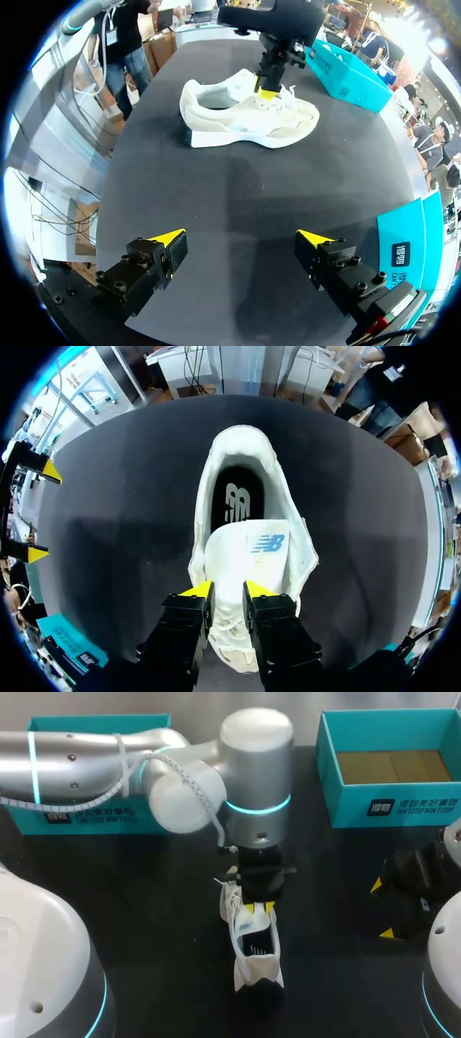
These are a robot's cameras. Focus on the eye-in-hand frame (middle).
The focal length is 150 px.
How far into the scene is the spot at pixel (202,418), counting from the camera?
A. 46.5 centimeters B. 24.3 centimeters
B
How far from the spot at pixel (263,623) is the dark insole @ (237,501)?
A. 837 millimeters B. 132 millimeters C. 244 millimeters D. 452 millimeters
B
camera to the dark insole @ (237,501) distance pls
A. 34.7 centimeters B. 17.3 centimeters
B
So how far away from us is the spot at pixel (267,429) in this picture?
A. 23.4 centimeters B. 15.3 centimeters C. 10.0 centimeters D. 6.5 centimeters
A
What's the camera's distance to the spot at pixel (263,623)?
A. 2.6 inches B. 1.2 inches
A
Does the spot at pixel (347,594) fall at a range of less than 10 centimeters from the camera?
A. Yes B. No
B
